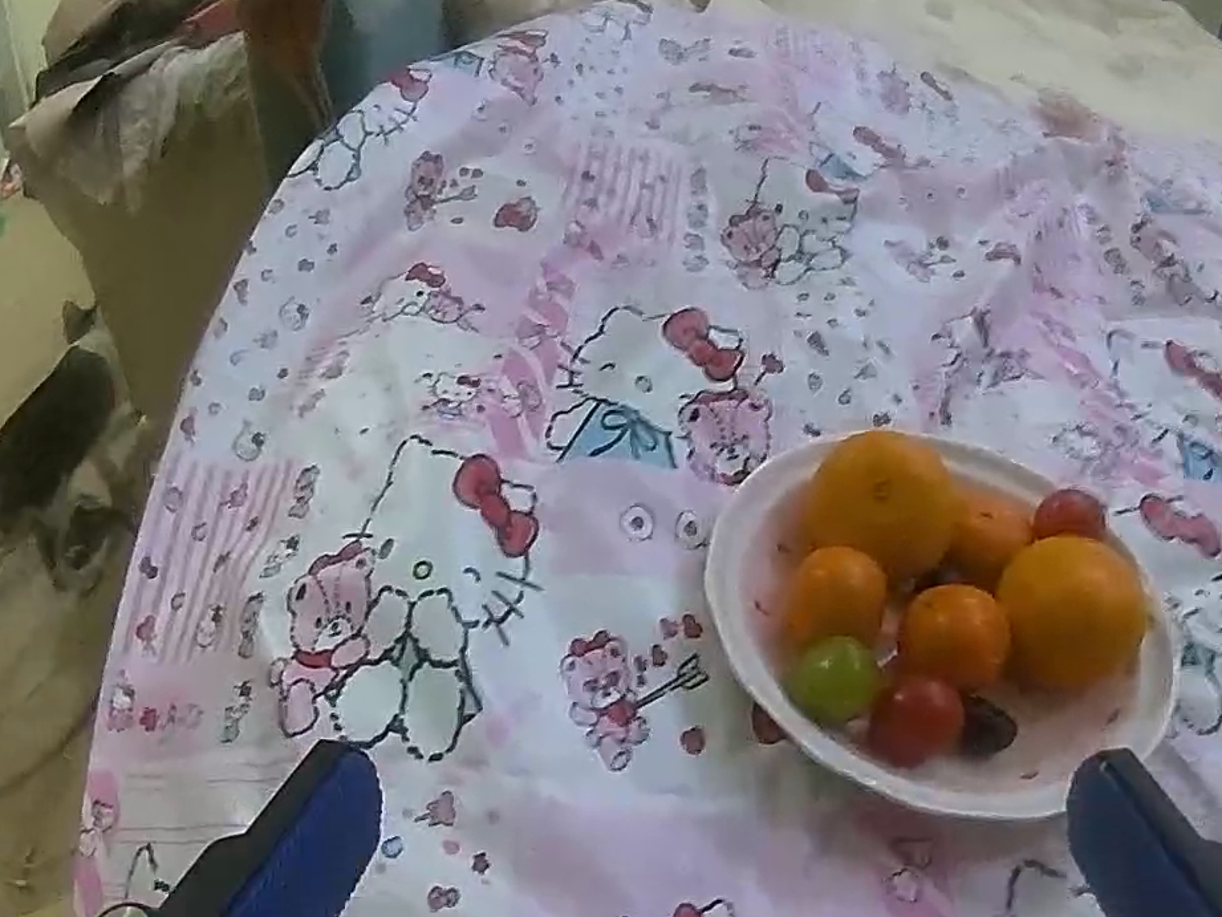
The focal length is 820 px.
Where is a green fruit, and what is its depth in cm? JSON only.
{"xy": [831, 682], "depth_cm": 27.0}
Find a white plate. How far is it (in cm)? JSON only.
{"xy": [756, 544], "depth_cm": 33.1}
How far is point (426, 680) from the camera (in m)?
0.259
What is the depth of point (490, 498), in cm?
31.7
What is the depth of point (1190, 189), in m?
0.653
